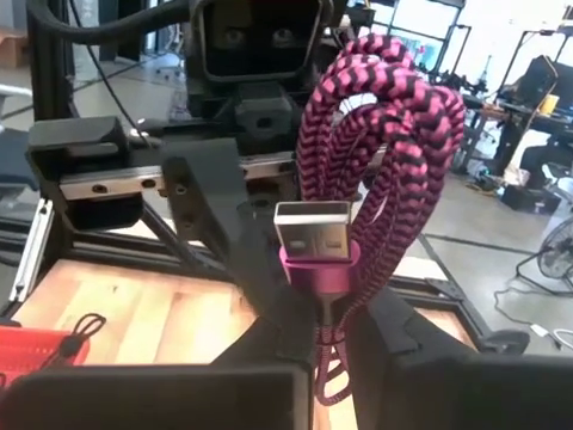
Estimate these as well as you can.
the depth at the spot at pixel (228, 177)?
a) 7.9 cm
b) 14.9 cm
b

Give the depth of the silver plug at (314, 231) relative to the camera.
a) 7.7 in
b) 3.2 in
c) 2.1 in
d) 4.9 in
b

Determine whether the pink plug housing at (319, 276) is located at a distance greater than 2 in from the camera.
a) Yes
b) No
a

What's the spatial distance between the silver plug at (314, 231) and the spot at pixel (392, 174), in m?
0.020 m

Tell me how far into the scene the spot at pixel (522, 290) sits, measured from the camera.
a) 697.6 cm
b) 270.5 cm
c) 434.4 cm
b

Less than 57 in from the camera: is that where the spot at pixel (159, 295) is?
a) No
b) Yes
b

